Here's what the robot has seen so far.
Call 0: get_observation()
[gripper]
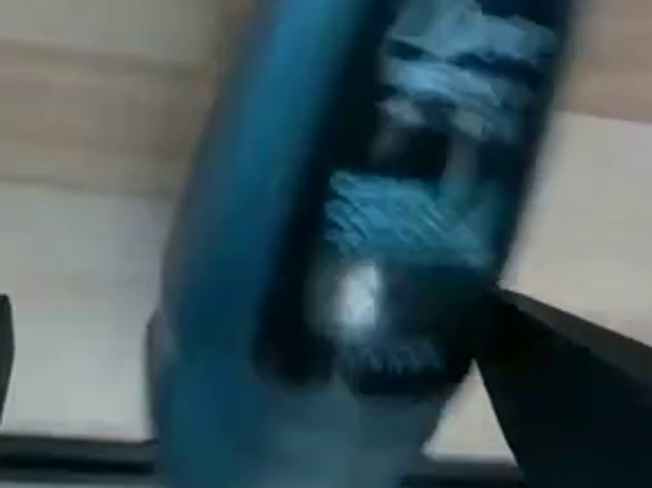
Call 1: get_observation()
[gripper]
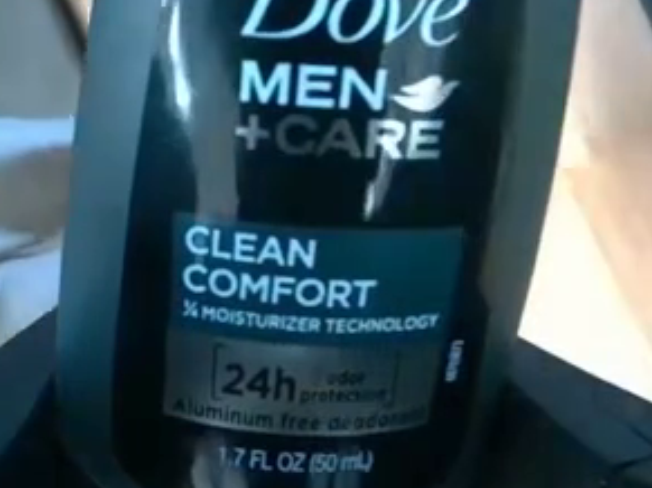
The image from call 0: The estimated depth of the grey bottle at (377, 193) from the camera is 8.1 cm.
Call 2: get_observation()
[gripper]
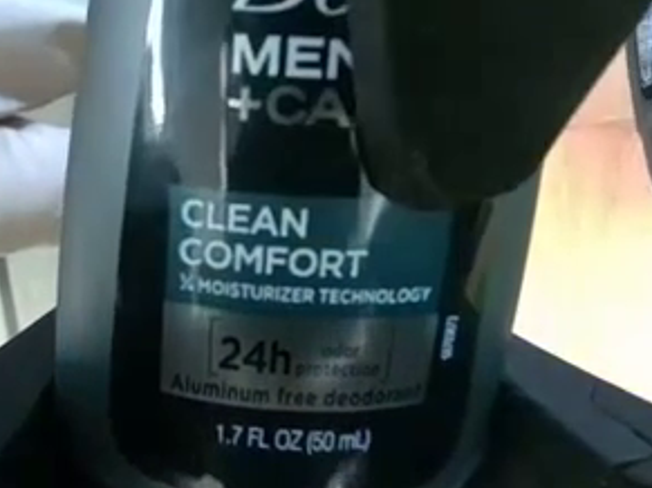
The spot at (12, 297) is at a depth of 192.7 cm.
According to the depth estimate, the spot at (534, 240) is 32.8 cm from the camera.
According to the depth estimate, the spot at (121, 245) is 5.9 cm from the camera.
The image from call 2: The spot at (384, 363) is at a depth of 6.3 cm.
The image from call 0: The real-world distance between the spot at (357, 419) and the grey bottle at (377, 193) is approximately 3.0 cm.
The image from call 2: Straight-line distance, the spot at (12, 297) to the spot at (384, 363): 206.4 cm.
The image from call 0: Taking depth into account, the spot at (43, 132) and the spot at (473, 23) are 6.2 cm apart.
